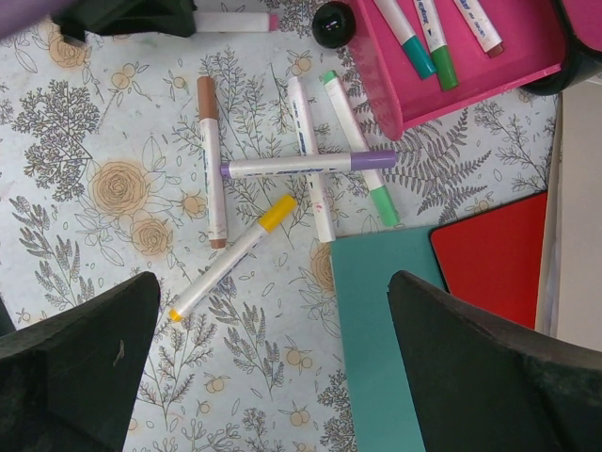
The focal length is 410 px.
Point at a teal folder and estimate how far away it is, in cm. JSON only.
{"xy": [370, 256], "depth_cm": 30.8}
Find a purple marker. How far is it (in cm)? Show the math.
Position in the image: (364, 160)
Opposite edges: (221, 170), (395, 159)
Size in the image = √((395 - 221)² + (170 - 159)²) = 174 px
True size ≈ 12.3 cm
Distance = focal length · true size / size in the image = 410 · 12.3 / 174 = 29.0 cm
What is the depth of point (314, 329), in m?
0.309
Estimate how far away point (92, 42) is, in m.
0.290
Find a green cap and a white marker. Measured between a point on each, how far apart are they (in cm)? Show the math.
Green cap: at (442, 58), depth ≈ 29.3 cm
White marker: at (231, 256), depth ≈ 29.3 cm
Offset across the image ≈ 20.9 cm
Depth offset = 29.3 - 29.3 = 0.0 cm
Straight-line distance = √(offset across the image² + depth offset²) = √(20.9² + 0.0²) = 20.9 cm
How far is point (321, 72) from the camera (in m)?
0.306
